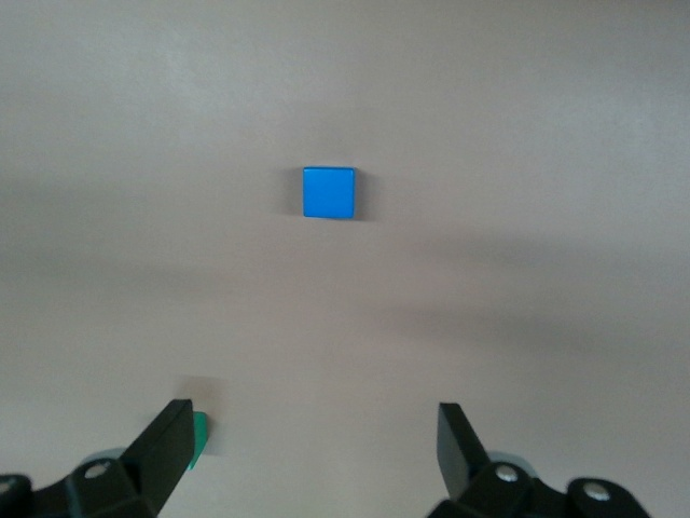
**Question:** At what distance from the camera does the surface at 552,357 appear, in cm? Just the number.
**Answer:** 49.9

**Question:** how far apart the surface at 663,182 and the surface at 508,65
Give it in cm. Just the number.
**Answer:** 21.0

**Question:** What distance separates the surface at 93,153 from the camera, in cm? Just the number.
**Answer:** 45.9

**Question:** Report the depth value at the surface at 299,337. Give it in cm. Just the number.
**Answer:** 50.8

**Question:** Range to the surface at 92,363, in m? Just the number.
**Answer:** 0.531

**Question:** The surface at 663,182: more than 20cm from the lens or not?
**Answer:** Yes

